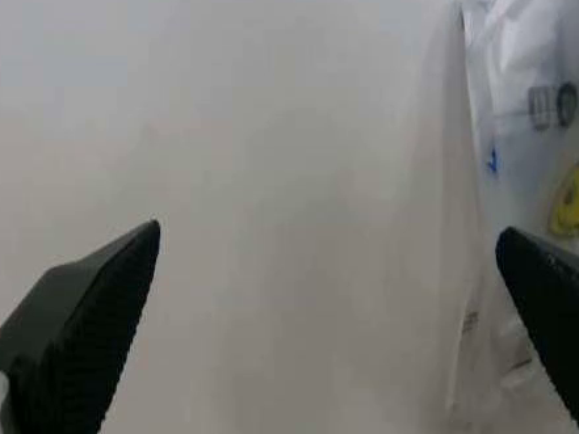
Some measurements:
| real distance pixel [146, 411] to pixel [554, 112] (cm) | 48.2 |
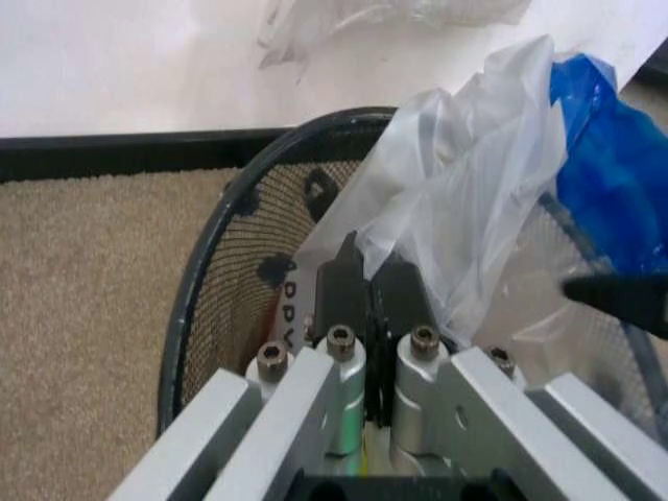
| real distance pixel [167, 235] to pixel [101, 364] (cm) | 12.9 |
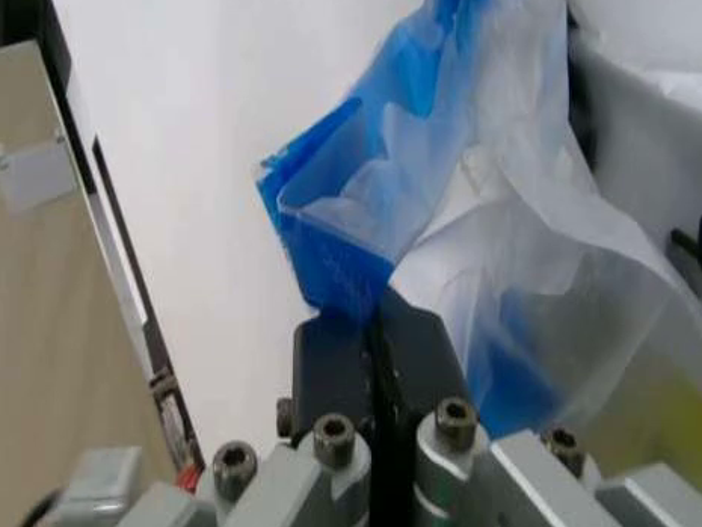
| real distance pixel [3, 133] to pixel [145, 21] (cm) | 177.0 |
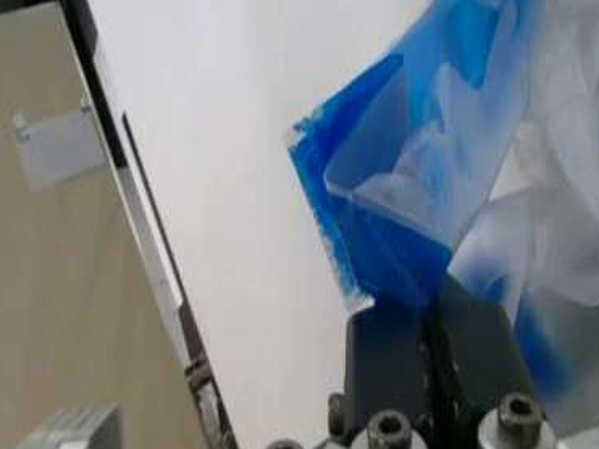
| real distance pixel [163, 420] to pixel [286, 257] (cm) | 167.7 |
